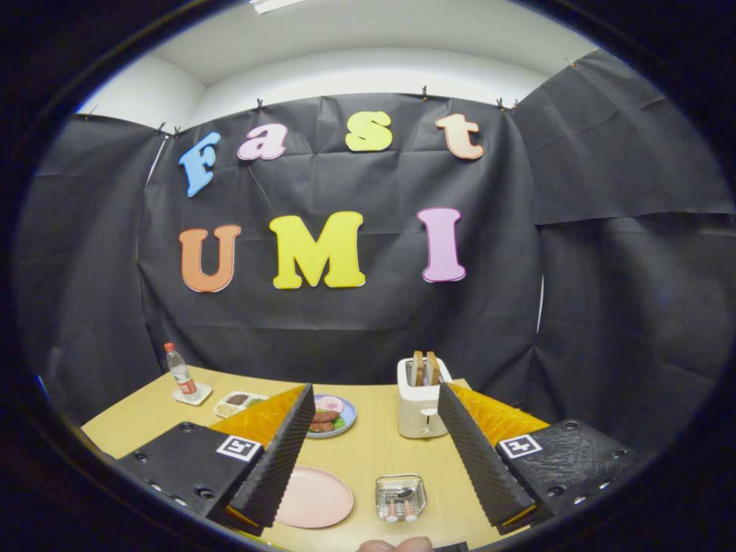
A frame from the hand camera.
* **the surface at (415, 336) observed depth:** 33.9 inches.
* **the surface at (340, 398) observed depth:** 24.7 inches.
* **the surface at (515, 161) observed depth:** 31.8 inches.
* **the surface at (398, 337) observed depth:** 33.9 inches.
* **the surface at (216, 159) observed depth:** 33.7 inches.
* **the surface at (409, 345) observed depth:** 33.9 inches.
